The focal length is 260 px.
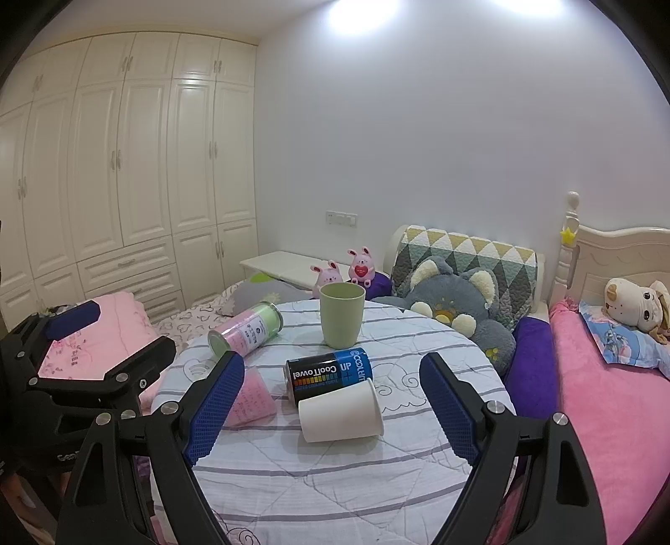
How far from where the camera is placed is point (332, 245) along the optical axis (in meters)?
1.720

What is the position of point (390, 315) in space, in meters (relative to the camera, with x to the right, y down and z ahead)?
(0.134, 0.063, 0.568)

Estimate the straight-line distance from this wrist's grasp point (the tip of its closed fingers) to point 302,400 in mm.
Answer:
178

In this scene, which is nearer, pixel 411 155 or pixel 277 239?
pixel 411 155

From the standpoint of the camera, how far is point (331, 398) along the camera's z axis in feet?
0.890

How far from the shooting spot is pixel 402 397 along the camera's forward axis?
33.6cm

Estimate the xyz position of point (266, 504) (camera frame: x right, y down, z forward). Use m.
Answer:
(-0.064, 0.217, 0.184)

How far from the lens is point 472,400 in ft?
0.248

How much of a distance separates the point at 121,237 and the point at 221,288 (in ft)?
3.233

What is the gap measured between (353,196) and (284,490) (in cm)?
151.0

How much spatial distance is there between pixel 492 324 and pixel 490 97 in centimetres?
104.2

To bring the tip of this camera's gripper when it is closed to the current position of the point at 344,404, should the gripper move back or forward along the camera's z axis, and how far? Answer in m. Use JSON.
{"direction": "forward", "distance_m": 0.130}

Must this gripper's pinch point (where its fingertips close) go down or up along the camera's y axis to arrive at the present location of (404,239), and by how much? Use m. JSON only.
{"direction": "up", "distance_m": 0.268}

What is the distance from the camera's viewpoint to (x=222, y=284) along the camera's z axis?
2110 millimetres

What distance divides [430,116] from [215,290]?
2019 mm

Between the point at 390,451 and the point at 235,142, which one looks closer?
the point at 390,451

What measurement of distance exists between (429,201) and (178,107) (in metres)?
1.901

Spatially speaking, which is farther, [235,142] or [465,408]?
[235,142]

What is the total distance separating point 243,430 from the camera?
0.915 ft

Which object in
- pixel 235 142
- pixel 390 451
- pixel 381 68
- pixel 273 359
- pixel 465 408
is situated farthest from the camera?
pixel 235 142

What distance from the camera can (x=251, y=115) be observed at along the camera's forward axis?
1845 mm

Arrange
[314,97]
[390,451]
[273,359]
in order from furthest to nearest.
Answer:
1. [314,97]
2. [273,359]
3. [390,451]

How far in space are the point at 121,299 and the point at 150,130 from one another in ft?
3.984

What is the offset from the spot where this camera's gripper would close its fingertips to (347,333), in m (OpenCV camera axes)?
(0.028, 0.044, 0.314)

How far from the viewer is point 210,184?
1.790 meters

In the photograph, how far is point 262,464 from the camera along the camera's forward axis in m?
0.234

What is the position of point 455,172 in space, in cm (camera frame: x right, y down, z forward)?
(60.8, -55.6, 106.3)
